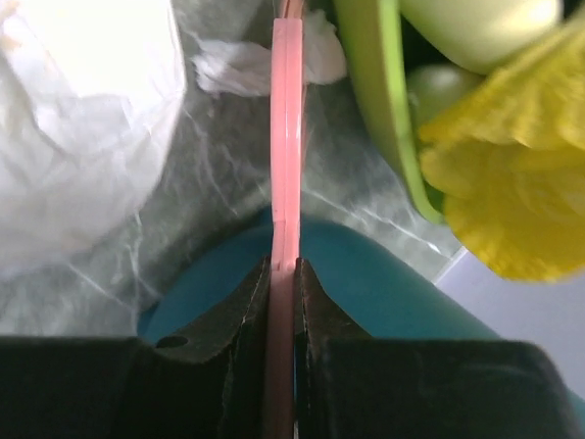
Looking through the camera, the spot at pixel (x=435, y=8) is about 182 millimetres away.
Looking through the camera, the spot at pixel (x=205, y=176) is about 250 millimetres away.
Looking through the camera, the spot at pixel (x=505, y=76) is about 176 millimetres away.
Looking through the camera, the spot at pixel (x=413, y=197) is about 233 millimetres away.
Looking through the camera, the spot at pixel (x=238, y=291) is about 108 millimetres away.
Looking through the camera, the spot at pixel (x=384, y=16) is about 159 millimetres away.
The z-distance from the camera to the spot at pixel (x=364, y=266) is 223 millimetres.
